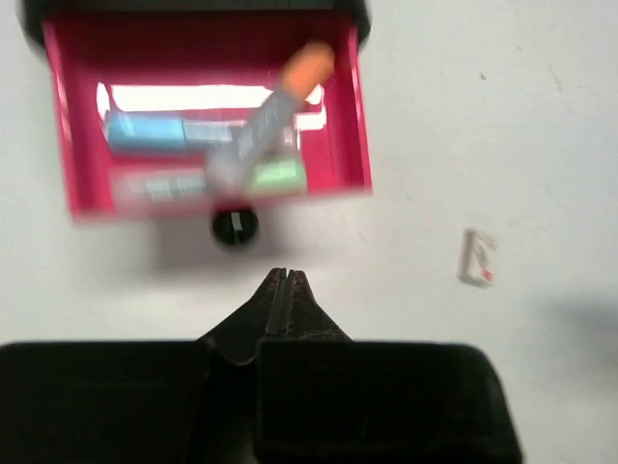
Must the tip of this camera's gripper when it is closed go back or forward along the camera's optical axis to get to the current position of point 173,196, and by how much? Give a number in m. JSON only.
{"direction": "forward", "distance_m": 0.062}

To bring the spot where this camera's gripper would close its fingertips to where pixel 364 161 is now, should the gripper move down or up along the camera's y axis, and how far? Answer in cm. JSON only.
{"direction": "up", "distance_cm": 6.2}

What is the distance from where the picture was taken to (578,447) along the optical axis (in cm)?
40.2

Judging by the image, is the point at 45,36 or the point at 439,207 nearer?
the point at 45,36

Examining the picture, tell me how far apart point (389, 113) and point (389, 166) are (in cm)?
6.1

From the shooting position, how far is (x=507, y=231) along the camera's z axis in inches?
16.67

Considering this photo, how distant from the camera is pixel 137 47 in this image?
0.22 meters

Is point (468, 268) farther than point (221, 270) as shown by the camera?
Yes

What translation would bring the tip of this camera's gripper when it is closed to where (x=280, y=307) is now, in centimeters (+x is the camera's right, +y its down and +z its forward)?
(0.0, 0.3, -4.8)

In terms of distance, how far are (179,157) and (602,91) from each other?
0.55 meters

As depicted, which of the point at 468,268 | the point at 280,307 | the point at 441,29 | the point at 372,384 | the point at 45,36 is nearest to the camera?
the point at 372,384

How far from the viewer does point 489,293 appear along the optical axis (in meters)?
0.41

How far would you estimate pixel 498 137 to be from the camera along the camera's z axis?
0.44 metres

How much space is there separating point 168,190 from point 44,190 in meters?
0.19

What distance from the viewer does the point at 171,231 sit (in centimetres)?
34.6

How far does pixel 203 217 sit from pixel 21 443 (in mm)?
334

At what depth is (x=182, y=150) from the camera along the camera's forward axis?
219mm

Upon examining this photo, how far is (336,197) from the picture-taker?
0.39 meters

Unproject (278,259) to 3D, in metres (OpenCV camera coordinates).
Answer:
(-0.022, 0.023, 0.363)

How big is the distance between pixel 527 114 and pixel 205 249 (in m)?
0.41

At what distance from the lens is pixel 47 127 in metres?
0.34

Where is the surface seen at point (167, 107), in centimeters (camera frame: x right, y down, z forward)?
(-7.9, -7.5, 22.2)

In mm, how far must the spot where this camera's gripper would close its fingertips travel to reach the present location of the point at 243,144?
95

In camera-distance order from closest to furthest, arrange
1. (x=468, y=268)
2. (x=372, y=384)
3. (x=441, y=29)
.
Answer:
(x=372, y=384), (x=468, y=268), (x=441, y=29)

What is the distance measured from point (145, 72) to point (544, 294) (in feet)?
1.46

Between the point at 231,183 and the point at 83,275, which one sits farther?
the point at 83,275

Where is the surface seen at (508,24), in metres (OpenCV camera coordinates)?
(0.260, -0.265, 0.472)
